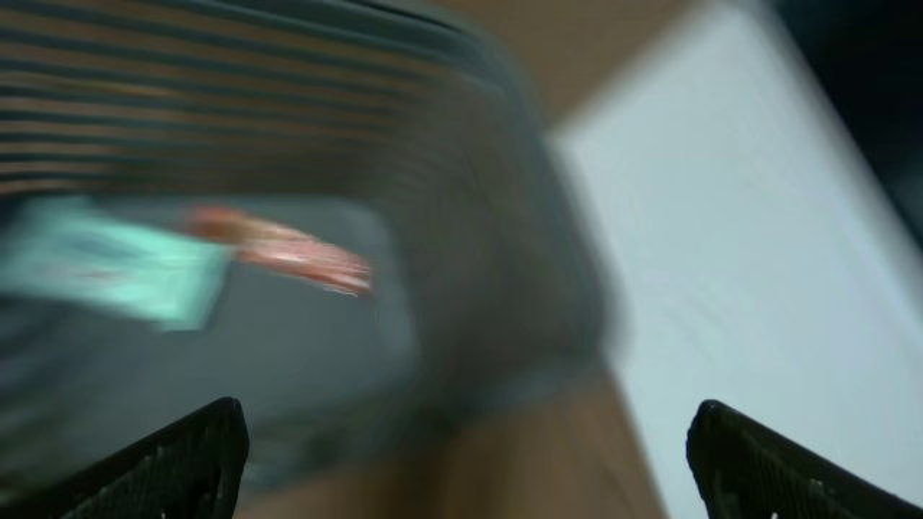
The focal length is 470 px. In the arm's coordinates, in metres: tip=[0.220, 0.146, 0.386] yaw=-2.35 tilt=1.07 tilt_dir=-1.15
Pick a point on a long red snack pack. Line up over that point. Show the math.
Long red snack pack: at (277, 247)
Spot straight below the gripper: (205, 487)
Offset right in the picture ≈ 0.011 m
Offset up in the picture ≈ 0.218 m
Picture right, in the arm's axes = (cos(yaw), sin(yaw)) = (cos(-2.35), sin(-2.35)) = (-0.703, -0.711)
Picture up, in the arm's axes = (-sin(yaw), cos(yaw)) = (0.711, -0.703)
Move = offset right * picture right + offset up * picture up = 0.011 * (-0.703, -0.711) + 0.218 * (0.711, -0.703) = (0.147, -0.161) m
Goal = tip + move = (0.220, 0.146) + (0.147, -0.161) = (0.367, -0.015) m
Distance to move = sqrt(0.147^2 + (-0.161)^2) = 0.218 m
Lined up before moving (within 0.02 m)? 0.218 >= 0.02, so no
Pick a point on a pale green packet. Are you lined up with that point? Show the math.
Pale green packet: at (101, 261)
Spot straight below the gripper: (205, 487)
Offset right in the picture ≈ -0.118 m
Offset up in the picture ≈ 0.161 m
Picture right, in the arm's axes = (cos(yaw), sin(yaw)) = (cos(-2.35), sin(-2.35)) = (-0.703, -0.711)
Picture up, in the arm's axes = (-sin(yaw), cos(yaw)) = (0.711, -0.703)
Move = offset right * picture right + offset up * picture up = -0.118 * (-0.703, -0.711) + 0.161 * (0.711, -0.703) = (0.197, -0.029) m
Goal = tip + move = (0.220, 0.146) + (0.197, -0.029) = (0.417, 0.117) m
Distance to move = sqrt(0.197^2 + (-0.029)^2) = 0.199 m
Lined up (within 0.02 m)? 0.199 >= 0.02, so no
